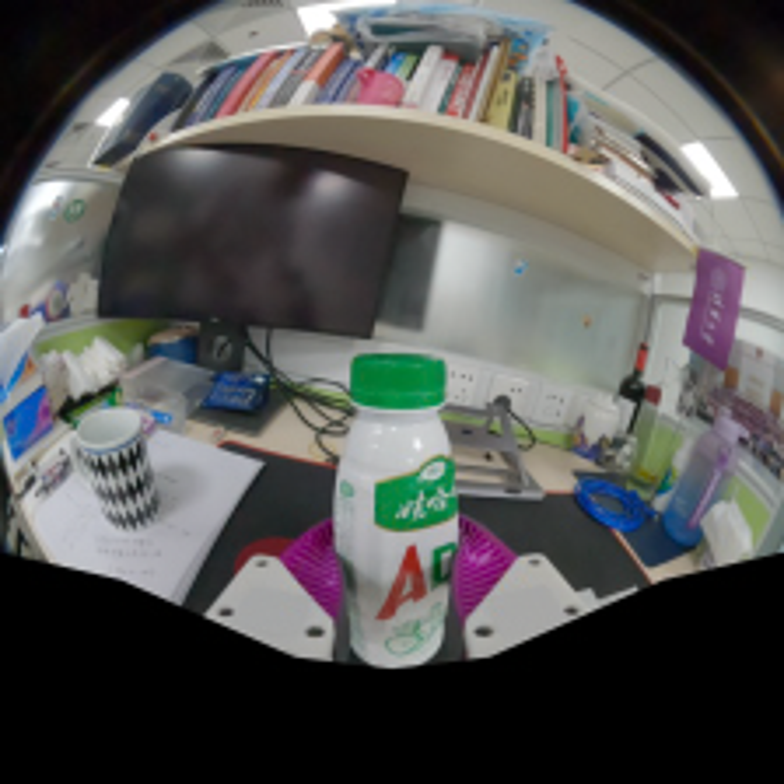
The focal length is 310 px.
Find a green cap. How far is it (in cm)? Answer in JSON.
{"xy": [397, 379], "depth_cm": 9.7}
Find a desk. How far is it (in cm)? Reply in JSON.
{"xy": [526, 533], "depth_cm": 32.5}
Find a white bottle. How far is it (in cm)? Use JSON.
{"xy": [404, 512], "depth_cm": 9.6}
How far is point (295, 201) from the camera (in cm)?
41.2
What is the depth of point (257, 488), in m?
0.323
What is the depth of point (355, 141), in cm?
34.8
